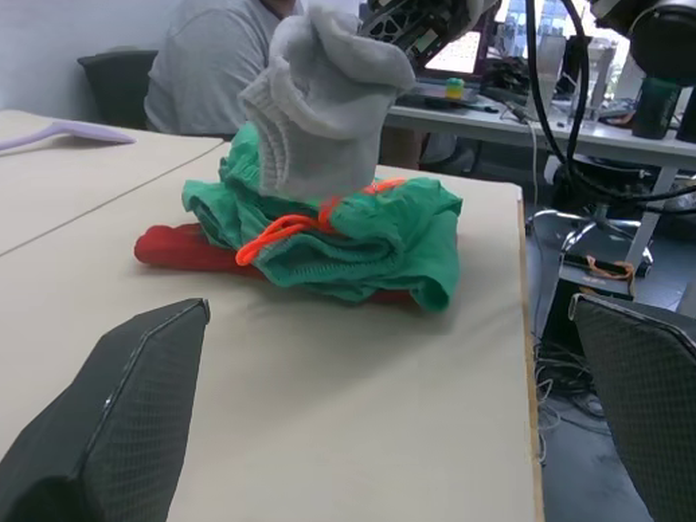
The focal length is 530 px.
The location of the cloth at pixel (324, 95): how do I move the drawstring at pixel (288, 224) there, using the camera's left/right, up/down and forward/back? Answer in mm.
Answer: right by 25, up by 59 and back by 82
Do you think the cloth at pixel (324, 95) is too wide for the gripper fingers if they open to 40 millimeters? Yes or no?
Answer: Yes
